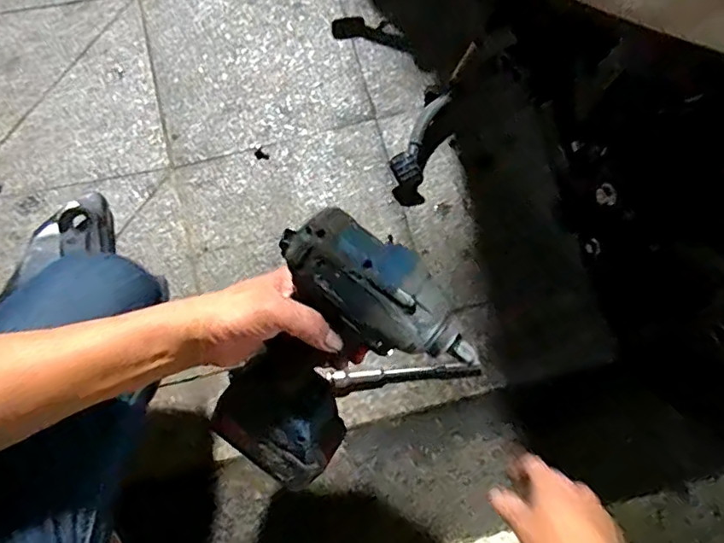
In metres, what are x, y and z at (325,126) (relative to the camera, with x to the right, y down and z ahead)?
(-0.053, -0.210, 0.802)

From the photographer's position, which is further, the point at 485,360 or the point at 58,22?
the point at 58,22

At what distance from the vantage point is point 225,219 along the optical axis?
2.509ft

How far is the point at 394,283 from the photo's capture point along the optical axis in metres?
0.38

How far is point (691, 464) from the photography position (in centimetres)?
67.5

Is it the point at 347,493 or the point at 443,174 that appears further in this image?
the point at 443,174

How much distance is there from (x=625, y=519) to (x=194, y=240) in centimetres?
65.0

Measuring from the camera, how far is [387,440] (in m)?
0.70

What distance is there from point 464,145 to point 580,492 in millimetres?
482

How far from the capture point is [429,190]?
780 millimetres

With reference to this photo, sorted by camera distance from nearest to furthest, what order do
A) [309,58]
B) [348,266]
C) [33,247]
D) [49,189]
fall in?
[348,266] → [33,247] → [49,189] → [309,58]

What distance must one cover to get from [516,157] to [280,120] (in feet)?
1.10

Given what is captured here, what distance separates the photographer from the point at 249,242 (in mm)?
768

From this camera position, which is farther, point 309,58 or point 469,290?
point 309,58

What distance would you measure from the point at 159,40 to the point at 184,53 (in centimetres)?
4.5

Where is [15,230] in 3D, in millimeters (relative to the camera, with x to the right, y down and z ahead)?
(-462, -55, 721)

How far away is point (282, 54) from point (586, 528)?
2.352ft

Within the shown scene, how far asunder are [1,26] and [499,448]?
3.061 ft

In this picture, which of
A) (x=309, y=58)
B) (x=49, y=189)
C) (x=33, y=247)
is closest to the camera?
(x=33, y=247)

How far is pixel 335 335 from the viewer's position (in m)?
0.42

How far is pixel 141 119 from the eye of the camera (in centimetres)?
78.9

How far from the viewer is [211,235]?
2.495 feet

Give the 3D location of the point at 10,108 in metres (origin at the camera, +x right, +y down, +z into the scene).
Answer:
(-0.499, -0.232, 0.767)
